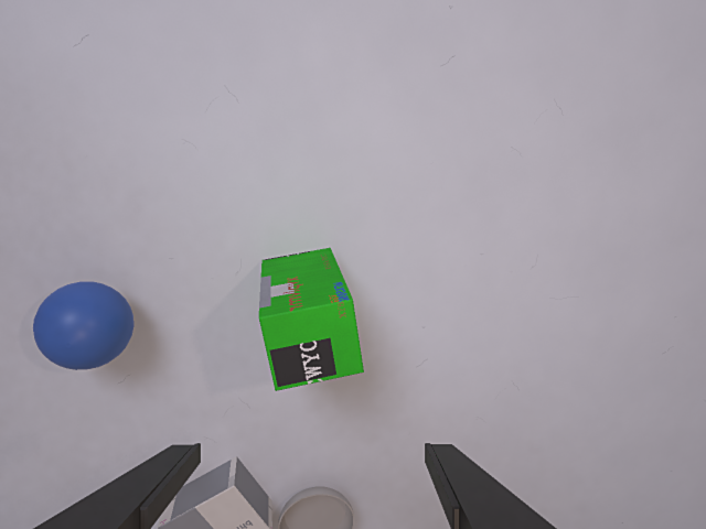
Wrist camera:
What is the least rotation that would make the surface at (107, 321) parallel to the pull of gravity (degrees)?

approximately 38°

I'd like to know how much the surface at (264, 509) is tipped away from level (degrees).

approximately 90°

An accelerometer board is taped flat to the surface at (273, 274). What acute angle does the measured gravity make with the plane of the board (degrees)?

approximately 0°

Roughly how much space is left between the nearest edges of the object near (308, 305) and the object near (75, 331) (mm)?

approximately 88 mm

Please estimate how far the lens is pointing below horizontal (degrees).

approximately 70°

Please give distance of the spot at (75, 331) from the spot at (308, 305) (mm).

approximately 144 mm

